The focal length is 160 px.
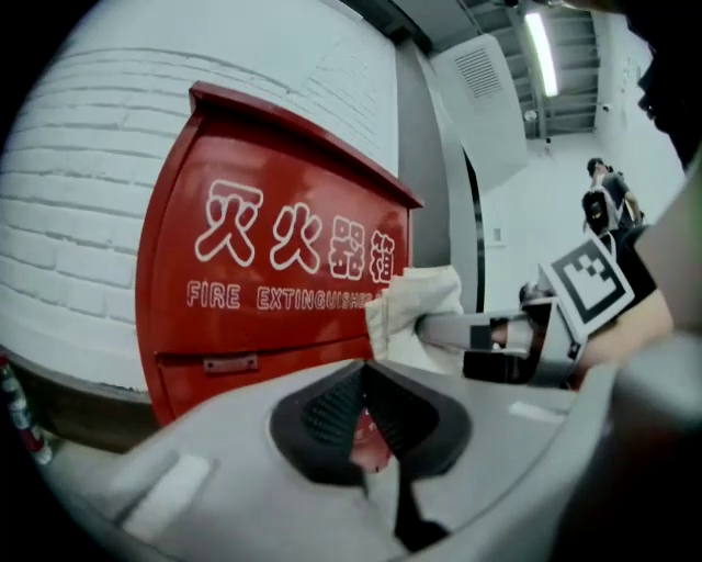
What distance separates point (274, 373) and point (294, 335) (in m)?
0.042

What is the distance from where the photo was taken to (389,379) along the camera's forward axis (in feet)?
0.270

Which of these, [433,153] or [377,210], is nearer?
[377,210]

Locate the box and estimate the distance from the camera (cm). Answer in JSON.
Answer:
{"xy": [253, 287], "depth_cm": 12.3}

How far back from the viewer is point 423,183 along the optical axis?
0.500 metres

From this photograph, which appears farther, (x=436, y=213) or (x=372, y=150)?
(x=372, y=150)

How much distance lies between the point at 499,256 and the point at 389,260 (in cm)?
278.2

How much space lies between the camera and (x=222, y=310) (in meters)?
0.106

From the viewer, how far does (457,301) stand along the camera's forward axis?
0.517 feet

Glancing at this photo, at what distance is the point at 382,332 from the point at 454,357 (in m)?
0.079

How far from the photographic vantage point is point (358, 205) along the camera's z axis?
0.199m

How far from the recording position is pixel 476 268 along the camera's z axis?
0.646m

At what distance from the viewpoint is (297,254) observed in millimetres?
148

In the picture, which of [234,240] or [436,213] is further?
[436,213]

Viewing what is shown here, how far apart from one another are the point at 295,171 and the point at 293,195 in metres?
0.029

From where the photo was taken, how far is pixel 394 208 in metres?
0.250

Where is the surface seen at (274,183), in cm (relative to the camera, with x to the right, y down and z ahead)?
(-7.6, -8.9, 13.4)

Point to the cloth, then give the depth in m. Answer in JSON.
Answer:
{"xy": [412, 307], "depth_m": 0.155}

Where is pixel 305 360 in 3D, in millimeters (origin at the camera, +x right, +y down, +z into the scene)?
(-51, 84, 155)
